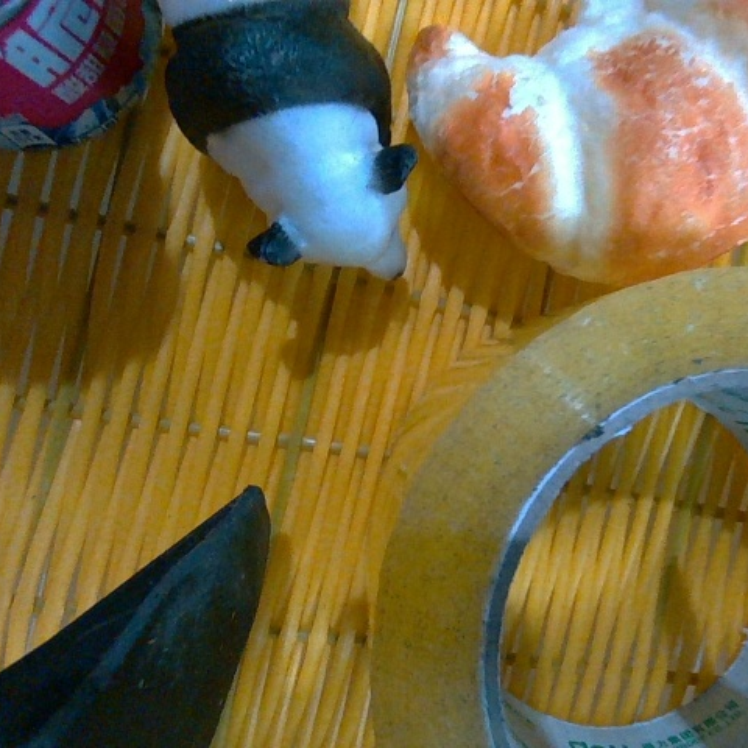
Tell me how much farther the gripper must advance to line up with the red can at pixel (44,64).
A. 0.7 centimeters
B. 1.5 centimeters
C. 2.9 centimeters
=> C.
how far is the hand from the tape at pixel (458,513) at the finger tips
=> 2.0 centimeters.
pointing line of jaws within 4.1 centimeters of the red can at pixel (44,64)
A. Yes
B. No
=> B.
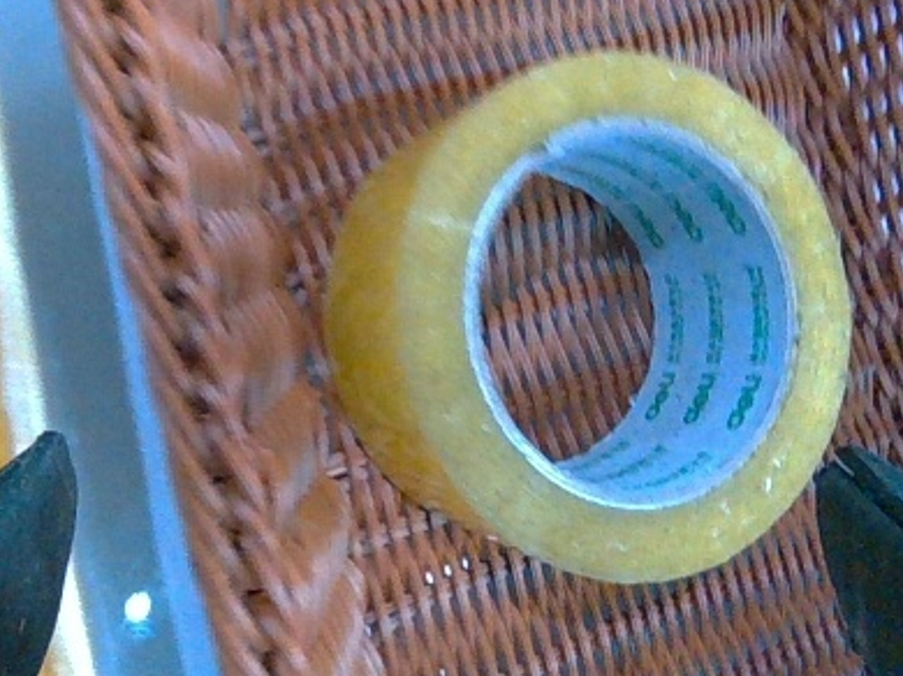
Tell me how much farther the gripper must advance to line up with the tape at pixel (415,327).
A. 4.6 centimeters
B. 7.2 centimeters
=> B.
how far is the hand from the basket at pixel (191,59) at the finger tips
A. 12.4 centimeters
B. 6.2 centimeters
=> A.
pointing line of jaws within 1 centimeter of the tape
A. Yes
B. No
=> B.
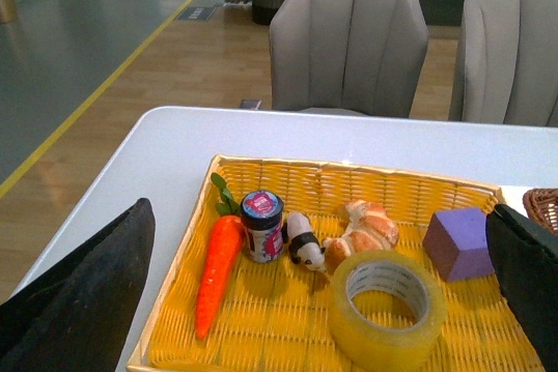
Tell me how much farther the gripper must advance to line up with the tape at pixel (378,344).
A. 7.4 centimeters
B. 14.6 centimeters
=> B.
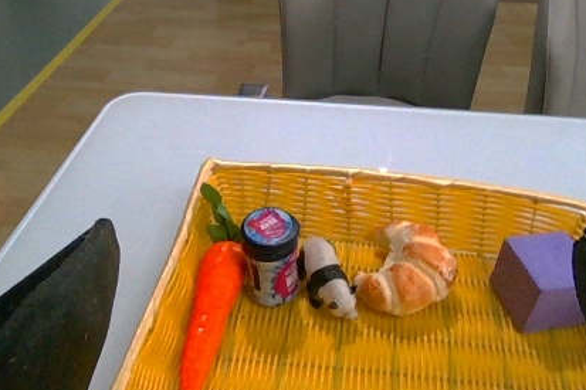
Tell me how much farther the gripper must advance to line up with the purple block.
A. 16.8 centimeters
B. 24.9 centimeters
=> B.
